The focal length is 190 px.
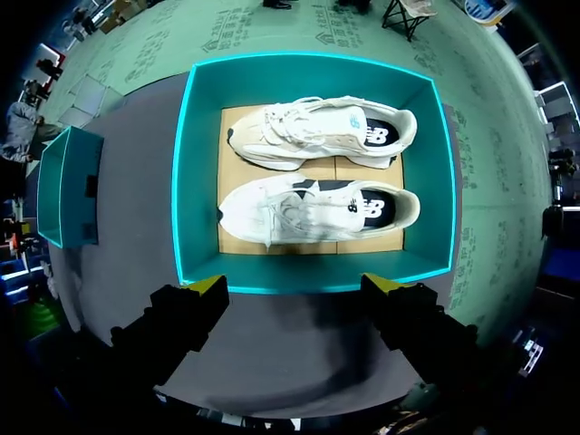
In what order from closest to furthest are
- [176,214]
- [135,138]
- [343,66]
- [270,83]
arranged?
[176,214] → [343,66] → [270,83] → [135,138]

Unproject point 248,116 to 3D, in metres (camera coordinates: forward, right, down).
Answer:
(0.256, -0.067, -0.136)

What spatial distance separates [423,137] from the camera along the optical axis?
0.254 metres

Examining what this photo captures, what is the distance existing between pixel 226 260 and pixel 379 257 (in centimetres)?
24.9

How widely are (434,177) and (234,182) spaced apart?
0.334 metres

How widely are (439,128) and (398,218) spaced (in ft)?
0.519

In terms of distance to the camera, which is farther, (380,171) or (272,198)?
(380,171)

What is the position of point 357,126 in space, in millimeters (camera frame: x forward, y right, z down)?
(236, 86, -112)

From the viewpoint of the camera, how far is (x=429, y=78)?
196 millimetres

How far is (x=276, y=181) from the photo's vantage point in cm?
26.5

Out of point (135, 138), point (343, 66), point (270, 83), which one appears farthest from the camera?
point (135, 138)

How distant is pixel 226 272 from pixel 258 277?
0.155 feet

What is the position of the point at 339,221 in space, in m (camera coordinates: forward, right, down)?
(0.239, 0.057, 0.016)

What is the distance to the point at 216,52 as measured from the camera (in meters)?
1.082

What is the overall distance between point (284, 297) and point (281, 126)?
29.5 cm

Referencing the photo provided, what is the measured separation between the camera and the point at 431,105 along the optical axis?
21.4 centimetres

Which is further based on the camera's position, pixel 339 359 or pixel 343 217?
pixel 339 359

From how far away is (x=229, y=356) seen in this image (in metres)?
0.331

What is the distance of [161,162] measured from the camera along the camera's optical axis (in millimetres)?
327

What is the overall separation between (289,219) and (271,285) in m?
0.085

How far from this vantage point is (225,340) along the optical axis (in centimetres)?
33.2

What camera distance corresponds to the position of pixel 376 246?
0.331 m

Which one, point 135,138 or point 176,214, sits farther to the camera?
point 135,138
